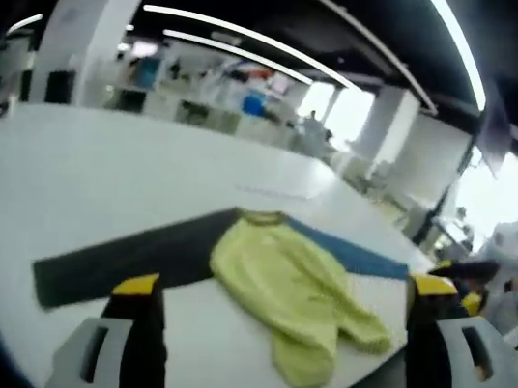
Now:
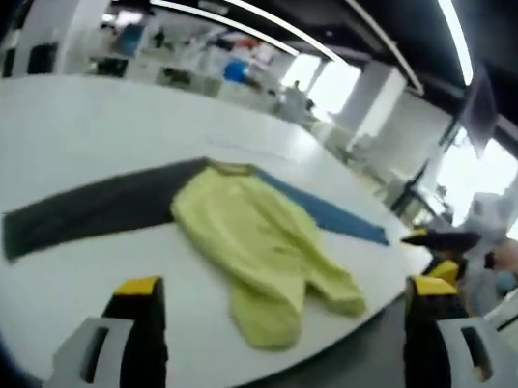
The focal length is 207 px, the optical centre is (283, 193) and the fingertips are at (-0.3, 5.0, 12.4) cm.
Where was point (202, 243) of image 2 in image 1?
[243, 298]
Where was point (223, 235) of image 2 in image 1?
[260, 288]
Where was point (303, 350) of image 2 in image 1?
[335, 387]
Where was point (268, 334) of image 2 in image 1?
[305, 376]
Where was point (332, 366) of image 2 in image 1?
out of view
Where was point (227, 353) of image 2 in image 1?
out of view
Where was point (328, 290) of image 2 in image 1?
[357, 332]
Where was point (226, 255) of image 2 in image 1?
[267, 309]
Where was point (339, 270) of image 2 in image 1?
[367, 313]
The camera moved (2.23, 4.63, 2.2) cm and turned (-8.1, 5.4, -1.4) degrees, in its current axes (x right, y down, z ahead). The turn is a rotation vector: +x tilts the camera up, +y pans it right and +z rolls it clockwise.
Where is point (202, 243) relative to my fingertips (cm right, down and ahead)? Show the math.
In image 1: (243, 298)
Lens distortion: too large to triangulate
Depth by eye ≈ 26.9 cm
Right of the camera ≈ -11.5 cm
Down from the camera ≈ 7.1 cm
From the fingertips = (right, down, depth) - fingertips = (-11.5, 7.1, 26.9) - (-0.3, 5.0, 12.4) = (-11.2, 2.1, 14.5) cm
Would closing now pinch that exact spot? no
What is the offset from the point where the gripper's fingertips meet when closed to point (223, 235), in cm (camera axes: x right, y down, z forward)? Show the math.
In image 1: (260, 288)
Lens distortion: too large to triangulate
Depth by eye ≈ 28.7 cm
Right of the camera ≈ -8.7 cm
Down from the camera ≈ 6.2 cm
From the fingertips = (right, down, depth) - fingertips = (-8.7, 6.2, 28.7) - (-0.3, 5.0, 12.4) = (-8.4, 1.2, 16.3) cm
Would closing now pinch that exact spot? no
